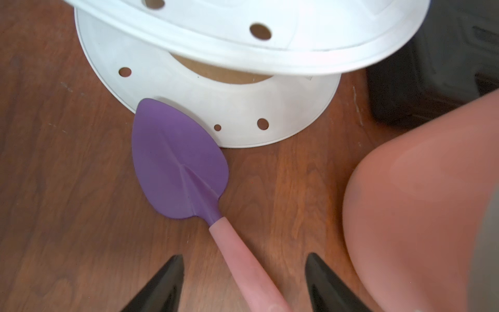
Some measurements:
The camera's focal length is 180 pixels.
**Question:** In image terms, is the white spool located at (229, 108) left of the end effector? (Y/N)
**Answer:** Y

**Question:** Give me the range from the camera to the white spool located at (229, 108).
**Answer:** Around 18.0 centimeters

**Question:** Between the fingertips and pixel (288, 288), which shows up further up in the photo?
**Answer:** The fingertips

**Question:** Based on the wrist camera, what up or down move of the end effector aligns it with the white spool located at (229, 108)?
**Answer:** Up: 5.2 centimeters

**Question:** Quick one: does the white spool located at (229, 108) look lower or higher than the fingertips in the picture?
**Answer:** Higher

